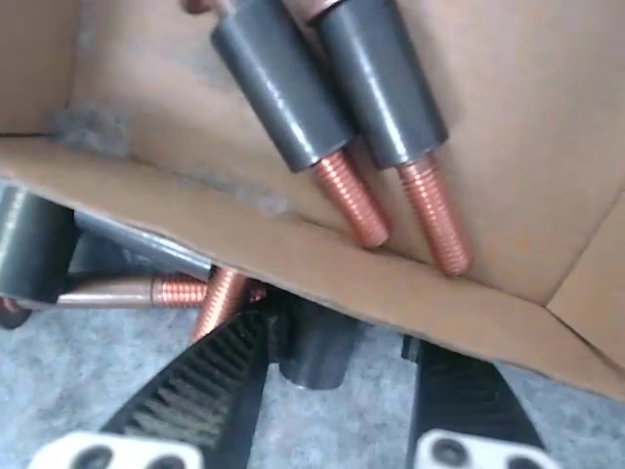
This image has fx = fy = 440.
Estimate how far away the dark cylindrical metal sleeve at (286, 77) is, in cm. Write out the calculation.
Physical size ≈ 1.7 cm
Edge pixels: (249, 101), (313, 61)
Apparent size = sqrt((313 - 249)^2 + (101 - 61)^2) = 75 px
Depth = focal length * physical size / apparent size = 440 * 1.7 / 75 = 10.0 cm
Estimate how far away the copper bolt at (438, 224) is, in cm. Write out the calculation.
Physical size ≈ 3.1 cm
Edge pixels: (414, 161), (458, 275)
Apparent size = sqrt((458 - 414)^2 + (275 - 161)^2) = 122 px
Depth = focal length * physical size / apparent size = 440 * 3.1 / 122 = 11.2 cm
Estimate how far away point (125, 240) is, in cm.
11.5
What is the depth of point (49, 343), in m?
0.128
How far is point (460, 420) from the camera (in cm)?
8.1
